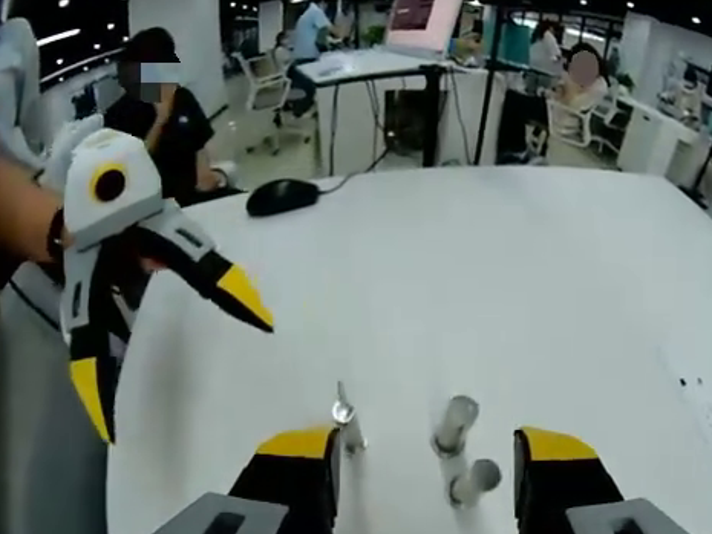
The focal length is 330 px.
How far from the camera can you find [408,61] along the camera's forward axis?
0.539m

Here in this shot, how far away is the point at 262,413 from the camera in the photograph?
9.33 inches

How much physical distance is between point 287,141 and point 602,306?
2976 mm

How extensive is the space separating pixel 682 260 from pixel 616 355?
307 millimetres

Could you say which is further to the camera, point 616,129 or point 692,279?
point 616,129

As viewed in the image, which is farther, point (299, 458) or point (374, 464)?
point (374, 464)

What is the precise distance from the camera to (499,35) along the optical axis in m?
1.201

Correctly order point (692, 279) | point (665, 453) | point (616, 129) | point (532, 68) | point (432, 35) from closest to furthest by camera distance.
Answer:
point (665, 453) < point (692, 279) < point (432, 35) < point (532, 68) < point (616, 129)

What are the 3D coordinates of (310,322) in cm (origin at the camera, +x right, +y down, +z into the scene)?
(-4.5, 5.2, 30.5)

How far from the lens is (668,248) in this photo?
355 millimetres

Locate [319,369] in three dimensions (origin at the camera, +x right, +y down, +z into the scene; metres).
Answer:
(-0.033, 0.086, 0.266)

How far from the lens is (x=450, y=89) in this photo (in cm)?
163.6

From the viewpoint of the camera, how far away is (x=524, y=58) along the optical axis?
1249 millimetres

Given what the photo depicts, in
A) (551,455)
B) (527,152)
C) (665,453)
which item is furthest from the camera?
(527,152)

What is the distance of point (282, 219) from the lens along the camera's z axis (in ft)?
1.457

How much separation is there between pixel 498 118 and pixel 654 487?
2107 millimetres

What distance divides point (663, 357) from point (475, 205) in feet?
1.080

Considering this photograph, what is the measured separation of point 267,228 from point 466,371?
31.1 cm

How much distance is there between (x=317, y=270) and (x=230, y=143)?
10.469 ft

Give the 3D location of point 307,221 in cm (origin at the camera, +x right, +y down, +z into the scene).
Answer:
(-6.7, -6.2, 43.5)

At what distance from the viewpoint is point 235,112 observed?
3791mm

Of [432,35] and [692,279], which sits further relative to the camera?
[432,35]

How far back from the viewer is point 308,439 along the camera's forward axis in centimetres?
9.5
